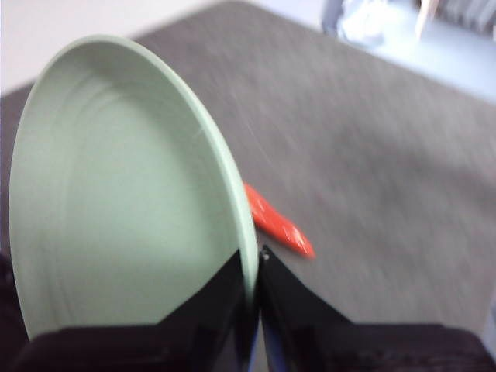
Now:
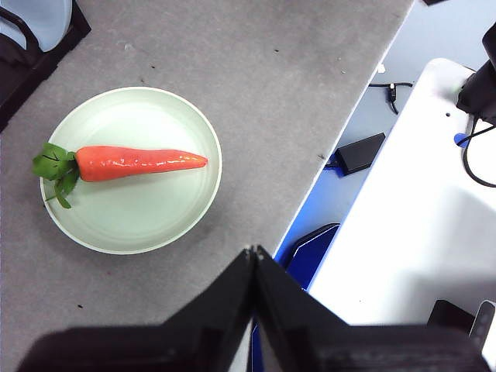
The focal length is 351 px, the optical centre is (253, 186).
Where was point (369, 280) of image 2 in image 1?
out of view
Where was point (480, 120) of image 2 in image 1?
out of view
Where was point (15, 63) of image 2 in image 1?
hidden
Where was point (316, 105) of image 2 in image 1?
hidden
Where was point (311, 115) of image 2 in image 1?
hidden
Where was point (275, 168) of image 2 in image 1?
out of view
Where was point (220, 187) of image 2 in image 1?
out of view
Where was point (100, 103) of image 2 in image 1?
hidden
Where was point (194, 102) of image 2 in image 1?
hidden
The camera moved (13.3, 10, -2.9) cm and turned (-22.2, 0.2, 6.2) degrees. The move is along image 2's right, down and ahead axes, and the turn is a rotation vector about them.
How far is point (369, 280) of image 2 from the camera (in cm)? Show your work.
In image 1: out of view, so can't triangulate
Depth by eye ≈ 38.5 cm
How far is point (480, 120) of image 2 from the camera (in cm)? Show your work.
In image 1: out of view, so can't triangulate
Depth by eye ≈ 45.2 cm
